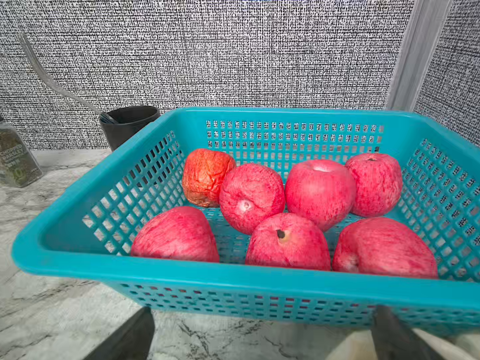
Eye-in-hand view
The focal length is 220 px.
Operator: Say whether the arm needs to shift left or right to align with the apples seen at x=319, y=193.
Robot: Right
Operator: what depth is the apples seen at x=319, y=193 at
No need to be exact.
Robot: ~231 mm
